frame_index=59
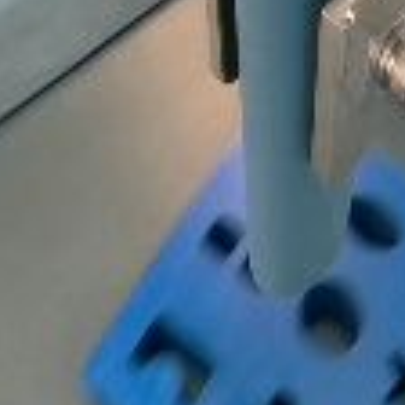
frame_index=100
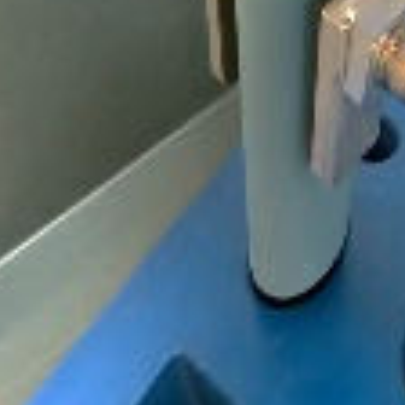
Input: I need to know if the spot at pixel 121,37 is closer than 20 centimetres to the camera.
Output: No
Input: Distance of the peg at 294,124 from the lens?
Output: 13.7 centimetres
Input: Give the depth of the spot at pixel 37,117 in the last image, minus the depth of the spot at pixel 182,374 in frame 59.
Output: -9.5 centimetres
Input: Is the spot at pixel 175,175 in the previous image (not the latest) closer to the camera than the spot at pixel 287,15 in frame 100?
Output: No
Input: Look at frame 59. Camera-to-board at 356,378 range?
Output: 35.3 centimetres
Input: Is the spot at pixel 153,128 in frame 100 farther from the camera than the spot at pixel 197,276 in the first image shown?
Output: No
